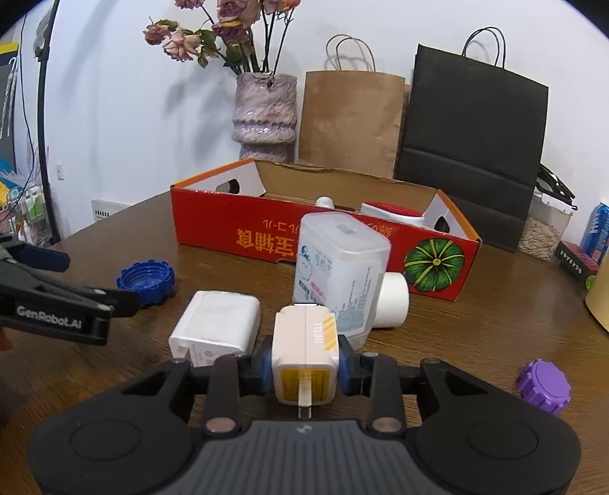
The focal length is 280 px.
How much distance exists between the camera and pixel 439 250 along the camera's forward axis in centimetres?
23.8

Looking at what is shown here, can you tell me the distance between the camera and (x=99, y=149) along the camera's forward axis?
0.818 metres

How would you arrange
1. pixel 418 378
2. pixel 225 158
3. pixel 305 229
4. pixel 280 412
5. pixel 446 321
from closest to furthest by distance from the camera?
pixel 418 378 → pixel 280 412 → pixel 305 229 → pixel 446 321 → pixel 225 158

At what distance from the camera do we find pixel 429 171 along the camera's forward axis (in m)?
0.424

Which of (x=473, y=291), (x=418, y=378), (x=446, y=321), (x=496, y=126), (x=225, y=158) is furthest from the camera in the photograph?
(x=225, y=158)

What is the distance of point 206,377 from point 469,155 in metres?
0.490

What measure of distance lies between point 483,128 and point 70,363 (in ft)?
1.971

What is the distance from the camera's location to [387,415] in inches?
2.38

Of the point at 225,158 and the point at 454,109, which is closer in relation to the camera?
the point at 454,109

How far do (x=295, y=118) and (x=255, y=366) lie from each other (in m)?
0.552

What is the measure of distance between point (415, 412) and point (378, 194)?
0.370 meters

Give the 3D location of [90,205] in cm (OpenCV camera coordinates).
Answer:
(-98.3, -31.7, 98.8)

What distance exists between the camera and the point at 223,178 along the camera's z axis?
0.379m

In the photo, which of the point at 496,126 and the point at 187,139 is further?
the point at 187,139

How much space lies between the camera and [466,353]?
0.203 meters

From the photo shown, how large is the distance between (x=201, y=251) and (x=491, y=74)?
0.531 meters

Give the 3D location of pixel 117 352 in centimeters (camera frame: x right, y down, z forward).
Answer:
(-13.8, 5.6, 16.9)

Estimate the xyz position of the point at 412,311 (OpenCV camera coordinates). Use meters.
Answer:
(0.099, 0.033, 0.246)

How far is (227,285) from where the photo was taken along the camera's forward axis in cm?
25.7

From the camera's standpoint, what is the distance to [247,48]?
1.292 feet

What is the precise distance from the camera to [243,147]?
0.528 m

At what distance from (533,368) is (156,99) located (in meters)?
1.002

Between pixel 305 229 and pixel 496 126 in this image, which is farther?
pixel 496 126
